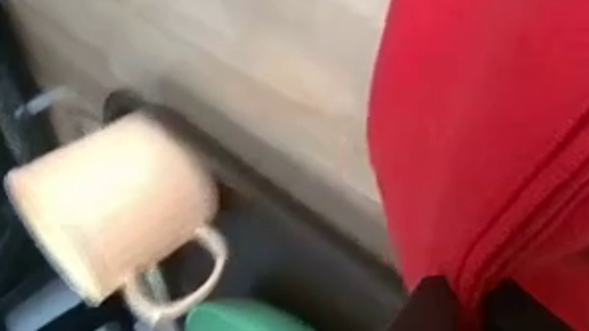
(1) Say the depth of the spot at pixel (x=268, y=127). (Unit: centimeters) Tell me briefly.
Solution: From the viewpoint of this photo, the spot at pixel (x=268, y=127) is 32 cm away.
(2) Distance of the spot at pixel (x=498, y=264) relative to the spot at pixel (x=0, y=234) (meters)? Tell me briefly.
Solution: Between the spot at pixel (x=0, y=234) and the spot at pixel (x=498, y=264), the distance is 0.67 m.
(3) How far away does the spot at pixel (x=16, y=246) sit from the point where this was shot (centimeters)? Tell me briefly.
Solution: In this image, the depth of the spot at pixel (x=16, y=246) is roughly 69 cm.
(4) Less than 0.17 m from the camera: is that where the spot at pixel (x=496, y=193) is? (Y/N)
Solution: Y
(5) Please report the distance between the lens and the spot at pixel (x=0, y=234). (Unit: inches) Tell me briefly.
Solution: Measured from the camera, the spot at pixel (x=0, y=234) is 27 in away.
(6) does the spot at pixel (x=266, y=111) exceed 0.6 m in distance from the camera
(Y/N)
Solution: N
